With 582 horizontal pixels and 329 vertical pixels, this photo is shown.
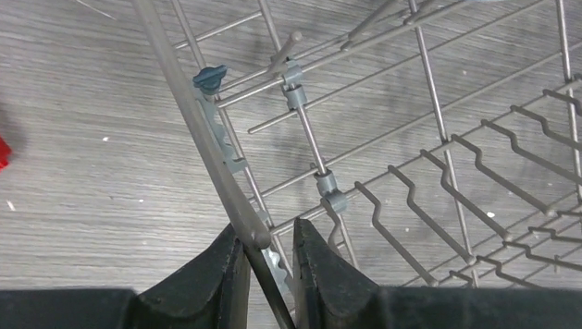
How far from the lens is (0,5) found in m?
0.21

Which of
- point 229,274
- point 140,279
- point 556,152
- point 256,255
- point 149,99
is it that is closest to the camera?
point 229,274

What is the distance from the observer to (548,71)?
333mm

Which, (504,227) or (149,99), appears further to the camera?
(504,227)

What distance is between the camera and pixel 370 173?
306mm

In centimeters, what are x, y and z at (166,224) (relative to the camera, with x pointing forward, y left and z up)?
(26.7, 8.5, -4.1)

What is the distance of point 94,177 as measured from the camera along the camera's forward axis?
245mm

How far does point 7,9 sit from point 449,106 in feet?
0.96

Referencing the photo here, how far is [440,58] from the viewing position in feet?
0.98

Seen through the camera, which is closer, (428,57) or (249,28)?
(249,28)

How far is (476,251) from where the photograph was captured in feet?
1.19

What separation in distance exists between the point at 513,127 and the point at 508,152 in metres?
0.02

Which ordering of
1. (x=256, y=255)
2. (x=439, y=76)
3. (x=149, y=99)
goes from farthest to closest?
(x=439, y=76) > (x=149, y=99) > (x=256, y=255)

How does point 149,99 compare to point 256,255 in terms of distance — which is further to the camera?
point 149,99

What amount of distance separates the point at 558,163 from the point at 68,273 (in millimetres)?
406

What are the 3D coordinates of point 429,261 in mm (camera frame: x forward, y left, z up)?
(348, -120, -84)

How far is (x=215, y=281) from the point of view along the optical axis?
8.2 cm

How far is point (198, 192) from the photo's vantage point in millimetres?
269

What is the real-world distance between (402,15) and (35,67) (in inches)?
9.19

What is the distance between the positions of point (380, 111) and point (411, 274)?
0.485 ft

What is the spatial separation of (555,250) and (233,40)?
0.36m

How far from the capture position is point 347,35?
27.1 centimetres

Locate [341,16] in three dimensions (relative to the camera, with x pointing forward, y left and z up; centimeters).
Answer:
(26.8, -3.3, 9.8)
